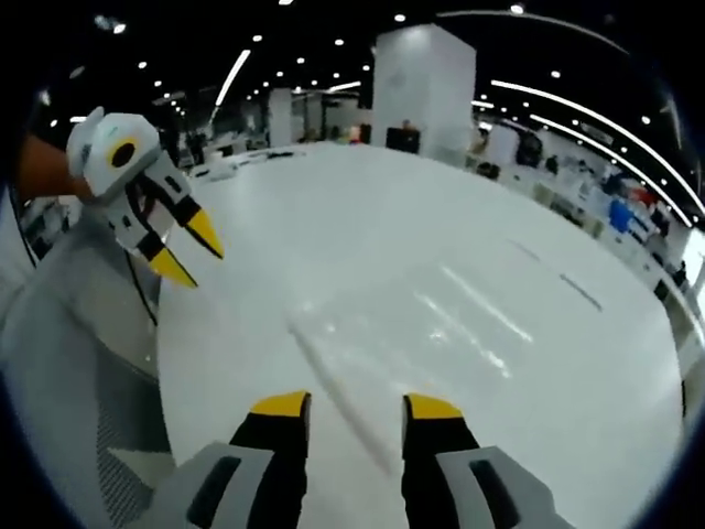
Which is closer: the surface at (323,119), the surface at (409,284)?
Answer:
The surface at (409,284).
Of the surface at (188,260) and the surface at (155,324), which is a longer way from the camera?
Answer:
The surface at (188,260).
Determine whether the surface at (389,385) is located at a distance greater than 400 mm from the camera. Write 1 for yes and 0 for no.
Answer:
0
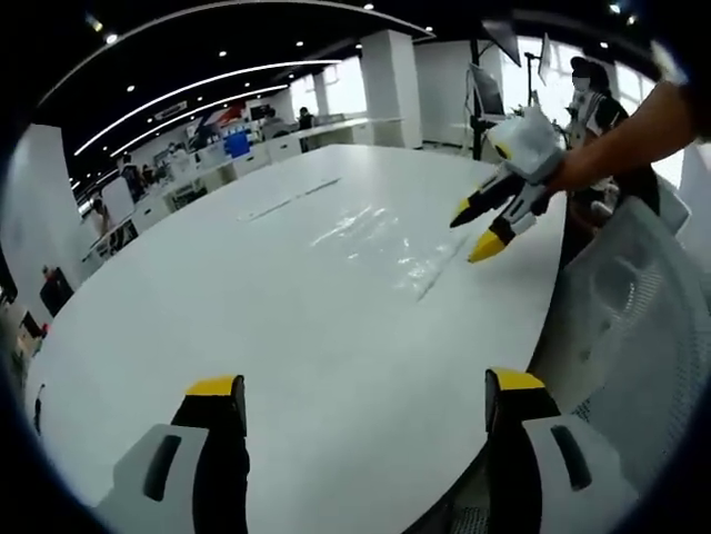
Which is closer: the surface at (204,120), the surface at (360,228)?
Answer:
The surface at (360,228).
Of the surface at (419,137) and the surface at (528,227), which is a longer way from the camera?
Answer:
The surface at (419,137).
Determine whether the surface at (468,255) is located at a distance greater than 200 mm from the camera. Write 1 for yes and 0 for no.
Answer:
1
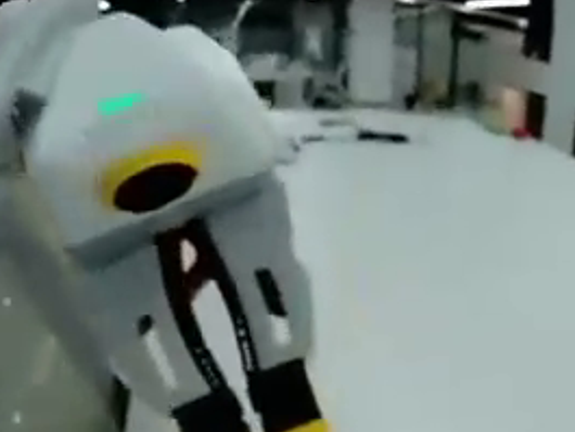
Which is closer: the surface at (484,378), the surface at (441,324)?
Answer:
The surface at (484,378).
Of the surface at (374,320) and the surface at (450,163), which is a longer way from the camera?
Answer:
The surface at (450,163).
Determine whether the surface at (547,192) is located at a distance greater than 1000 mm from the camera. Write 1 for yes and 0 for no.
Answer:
0
